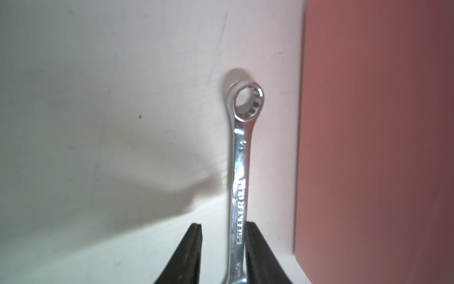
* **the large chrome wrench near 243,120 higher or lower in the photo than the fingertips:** higher
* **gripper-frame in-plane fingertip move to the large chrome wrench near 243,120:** right by 1.1 centimeters and up by 5.5 centimeters
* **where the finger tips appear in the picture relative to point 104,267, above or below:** above
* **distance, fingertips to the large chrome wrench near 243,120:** 6.2 centimeters
